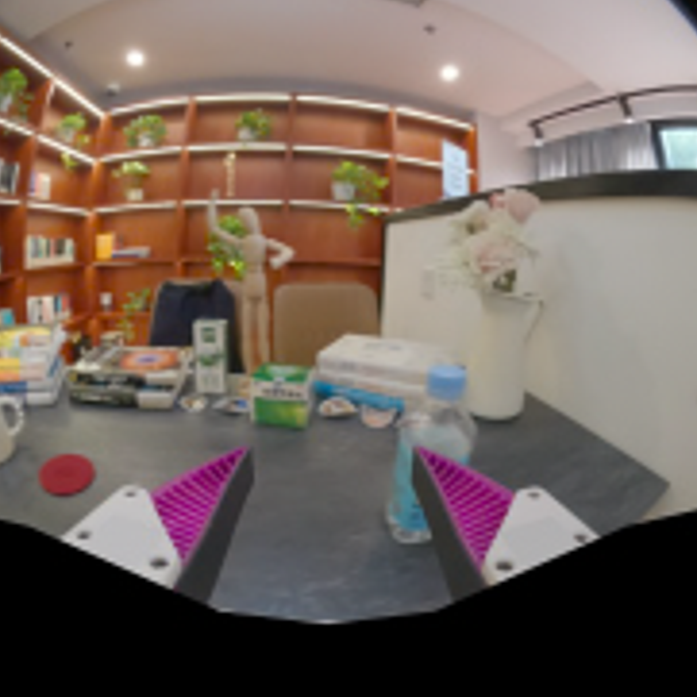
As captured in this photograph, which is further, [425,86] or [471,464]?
[425,86]

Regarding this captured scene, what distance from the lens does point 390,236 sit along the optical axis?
1.364 meters

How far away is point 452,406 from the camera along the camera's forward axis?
0.791 feet

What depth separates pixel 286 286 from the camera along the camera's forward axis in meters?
1.149

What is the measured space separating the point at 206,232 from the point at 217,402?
2.119 m

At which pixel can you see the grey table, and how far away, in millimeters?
[321,552], 260 millimeters

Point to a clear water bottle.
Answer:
(421, 440)

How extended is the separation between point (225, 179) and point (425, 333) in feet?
6.442

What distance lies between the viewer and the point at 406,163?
2.348m

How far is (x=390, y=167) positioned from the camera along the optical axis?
2232 millimetres

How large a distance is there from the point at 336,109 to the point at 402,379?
2.479 metres

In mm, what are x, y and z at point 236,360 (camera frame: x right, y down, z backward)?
(-396, 46, -1155)

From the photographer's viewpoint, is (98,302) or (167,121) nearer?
(167,121)

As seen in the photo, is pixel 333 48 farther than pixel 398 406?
Yes

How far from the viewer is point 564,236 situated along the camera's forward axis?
0.495m

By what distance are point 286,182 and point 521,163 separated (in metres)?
1.985

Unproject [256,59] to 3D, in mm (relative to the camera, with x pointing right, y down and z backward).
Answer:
(-595, -1916, -1549)

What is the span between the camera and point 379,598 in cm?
20.8

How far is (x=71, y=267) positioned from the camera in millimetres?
1918
